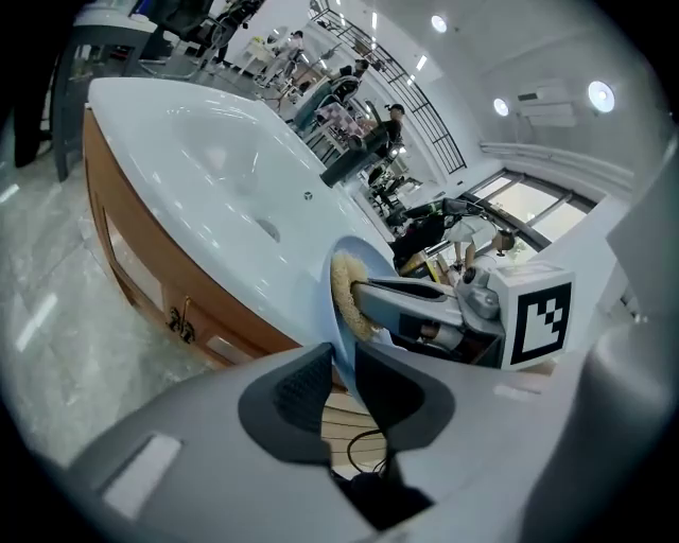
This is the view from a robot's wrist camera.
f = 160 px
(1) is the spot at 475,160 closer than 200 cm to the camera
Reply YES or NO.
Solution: NO.
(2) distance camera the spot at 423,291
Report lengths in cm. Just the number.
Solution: 16.3
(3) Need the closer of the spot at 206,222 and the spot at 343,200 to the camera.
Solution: spot at 206,222
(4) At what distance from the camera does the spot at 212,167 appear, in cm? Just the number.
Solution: 20.3
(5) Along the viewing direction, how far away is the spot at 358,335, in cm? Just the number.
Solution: 14.1
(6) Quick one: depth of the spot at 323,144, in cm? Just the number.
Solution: 209.9
